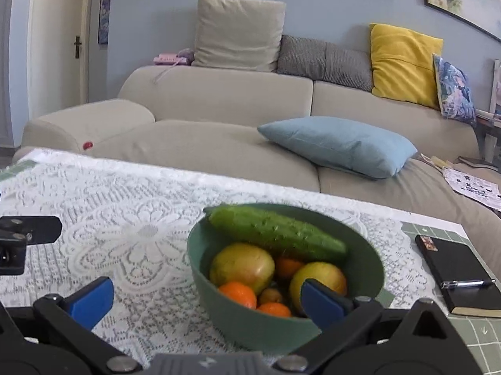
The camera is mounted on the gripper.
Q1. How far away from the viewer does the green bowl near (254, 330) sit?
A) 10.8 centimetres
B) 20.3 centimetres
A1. B

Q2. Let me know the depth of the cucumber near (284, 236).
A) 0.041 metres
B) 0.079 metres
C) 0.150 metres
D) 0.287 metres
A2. D

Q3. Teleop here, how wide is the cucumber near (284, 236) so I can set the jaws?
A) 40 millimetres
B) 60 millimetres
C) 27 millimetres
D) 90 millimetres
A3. A

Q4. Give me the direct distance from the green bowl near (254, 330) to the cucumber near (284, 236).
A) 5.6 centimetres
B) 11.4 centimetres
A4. B

